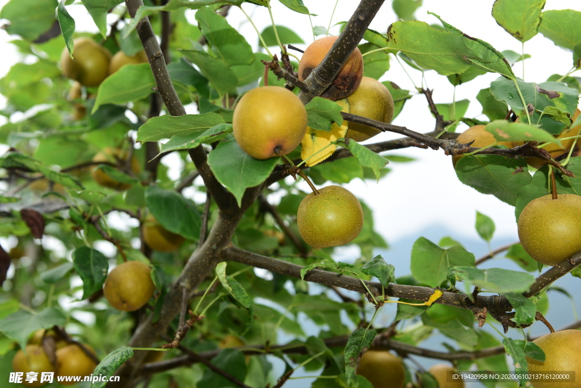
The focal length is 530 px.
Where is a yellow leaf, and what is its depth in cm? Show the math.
Pixel: (322, 140)
Opposite edges: (305, 163), (348, 105)
Size in pixels = √((348 − 305)² + (163 − 105)²) = 72 px
Physical size ≈ 8.3 cm
Distance from the camera = focal length × physical size ÷ size in pixels = 530 × 8.3 ÷ 72 = 61.1 cm
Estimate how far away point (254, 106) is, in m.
0.496
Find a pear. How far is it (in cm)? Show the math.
Pixel: (269, 122)
Opposite edges: (236, 141), (302, 103)
Size in pixels = √((302 − 236)² + (141 − 103)²) = 76 px
Physical size ≈ 7.1 cm
Distance from the camera = focal length × physical size ÷ size in pixels = 530 × 7.1 ÷ 76 = 49.5 cm
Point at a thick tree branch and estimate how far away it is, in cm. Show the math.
Pixel: (371, 285)
Opposite edges: (224, 257), (510, 308)
Size in pixels = √((510 − 224)² + (308 − 257)²) = 291 px
Physical size ≈ 33.9 cm
Distance from the camera = focal length × physical size ÷ size in pixels = 530 × 33.9 ÷ 291 = 61.7 cm
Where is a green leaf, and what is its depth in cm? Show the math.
Pixel: (176, 126)
Opposite edges: (137, 132), (222, 119)
Size in pixels = √((222 − 137)² + (132 − 119)²) = 86 px
Physical size ≈ 8.8 cm
Distance from the camera = focal length × physical size ÷ size in pixels = 530 × 8.8 ÷ 86 = 54.2 cm
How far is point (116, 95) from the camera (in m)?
0.854
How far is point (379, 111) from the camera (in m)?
0.625
